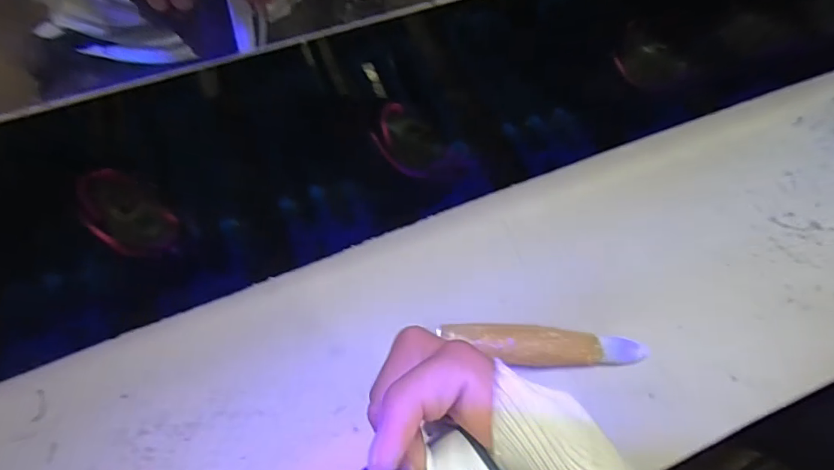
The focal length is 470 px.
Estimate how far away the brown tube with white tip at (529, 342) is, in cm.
37.6
